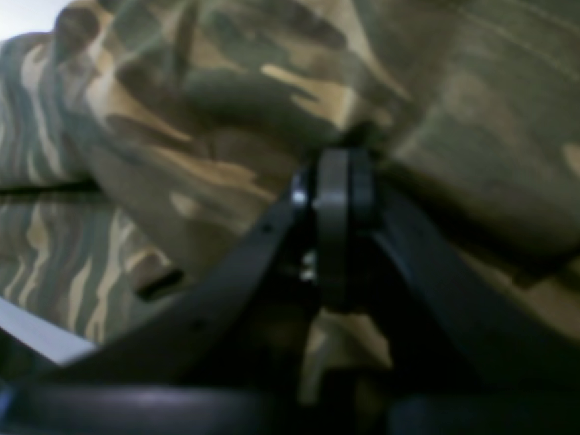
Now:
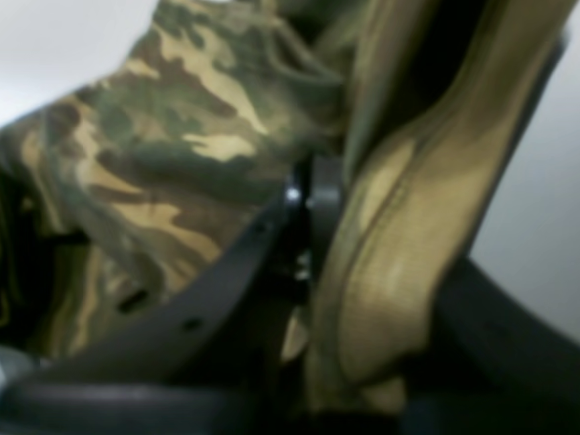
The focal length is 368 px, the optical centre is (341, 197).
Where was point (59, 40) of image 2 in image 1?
out of view
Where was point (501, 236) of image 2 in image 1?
out of view
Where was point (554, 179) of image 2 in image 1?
out of view
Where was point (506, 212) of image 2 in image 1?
out of view
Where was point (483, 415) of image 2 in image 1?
on the gripper
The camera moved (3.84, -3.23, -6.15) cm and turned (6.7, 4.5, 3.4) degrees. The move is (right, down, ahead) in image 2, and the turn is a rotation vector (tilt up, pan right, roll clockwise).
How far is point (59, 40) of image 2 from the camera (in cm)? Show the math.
Same point in image 1: out of view, so can't triangulate
Depth ≈ 26.9 cm
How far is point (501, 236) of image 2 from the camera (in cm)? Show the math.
Same point in image 1: out of view, so can't triangulate
Depth ≈ 13.9 cm
